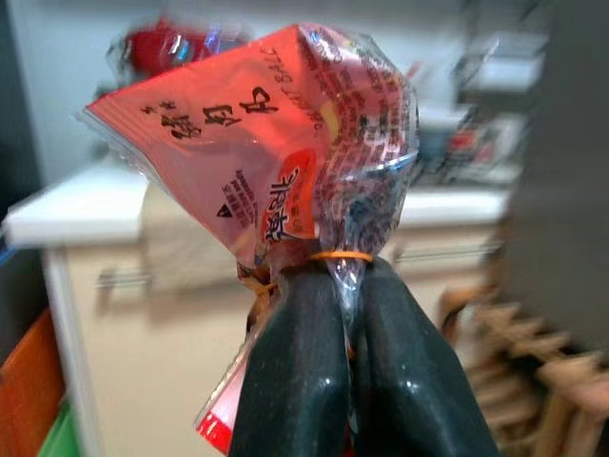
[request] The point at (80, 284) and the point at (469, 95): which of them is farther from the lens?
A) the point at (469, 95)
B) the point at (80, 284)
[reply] A
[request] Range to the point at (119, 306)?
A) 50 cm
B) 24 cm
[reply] A
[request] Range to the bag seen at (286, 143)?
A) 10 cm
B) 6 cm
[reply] A
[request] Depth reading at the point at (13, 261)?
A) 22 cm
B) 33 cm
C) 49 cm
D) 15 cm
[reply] C
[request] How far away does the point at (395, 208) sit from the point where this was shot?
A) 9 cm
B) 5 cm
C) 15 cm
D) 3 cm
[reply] A
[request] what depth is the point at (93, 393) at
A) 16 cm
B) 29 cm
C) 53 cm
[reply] C
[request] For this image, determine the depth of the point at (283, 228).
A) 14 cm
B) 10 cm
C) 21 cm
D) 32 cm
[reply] B
